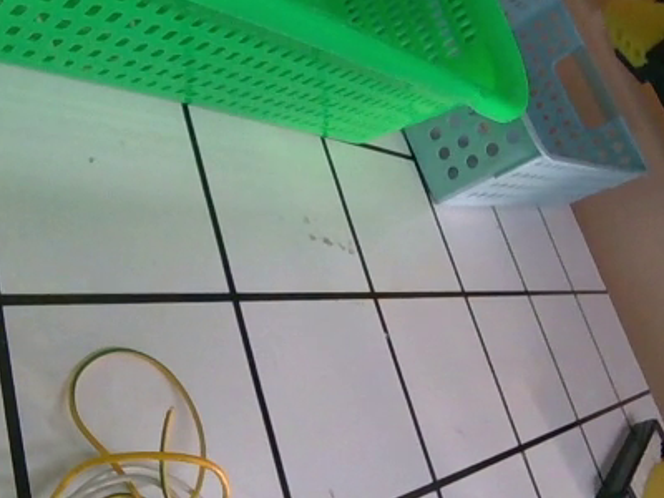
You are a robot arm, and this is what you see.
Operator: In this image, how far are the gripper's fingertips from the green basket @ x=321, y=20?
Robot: 0.16 m
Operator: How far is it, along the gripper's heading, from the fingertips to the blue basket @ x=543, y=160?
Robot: 0.32 m
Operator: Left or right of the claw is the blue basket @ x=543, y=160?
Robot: Right
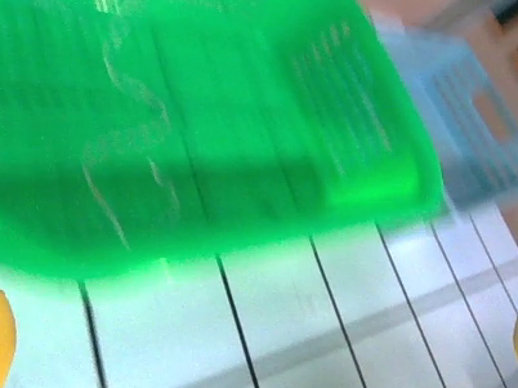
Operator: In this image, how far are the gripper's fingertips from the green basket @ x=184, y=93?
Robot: 0.33 m
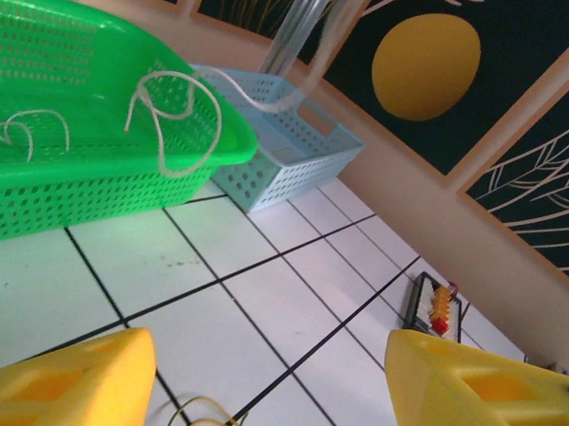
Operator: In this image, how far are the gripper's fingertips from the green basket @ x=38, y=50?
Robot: 0.43 m
